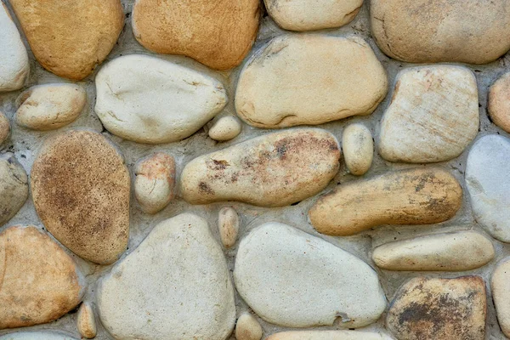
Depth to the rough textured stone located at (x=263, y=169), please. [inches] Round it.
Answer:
Roughly 56 inches from the viewpoint.
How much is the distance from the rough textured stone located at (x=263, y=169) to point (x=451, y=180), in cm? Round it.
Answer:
~28 centimeters
